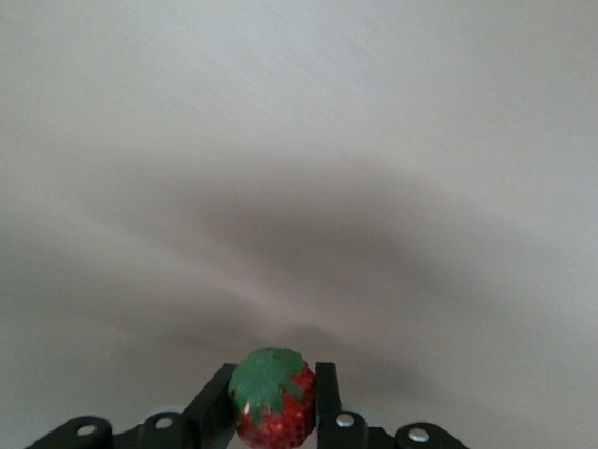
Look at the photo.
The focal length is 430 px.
(1) How long would a straight line from the point at x=55, y=34 to the point at x=439, y=221 be in inches? Round it.
Solution: Roughly 7 inches.
(2) What is the distance between the camera and the point at x=267, y=336 in inches? Round it.
Solution: Roughly 7 inches.
(3) please estimate depth for the point at x=180, y=158
[inches] Round it.
Solution: Roughly 7 inches.
(4) The point at x=560, y=120 is how far from the camera in inches? Round it.
Solution: Roughly 6 inches.
(5) Would the point at x=66, y=427 be farther from the viewpoint than the point at x=371, y=209? Reply YES or NO.
Solution: NO.
(6) Along the viewing direction, how far away is the point at x=55, y=34 in inches? Round it.
Solution: Roughly 6 inches.
(7) From the camera's point of view, is the point at x=439, y=221 more than 5 inches away? Reply YES or NO.
Solution: YES.
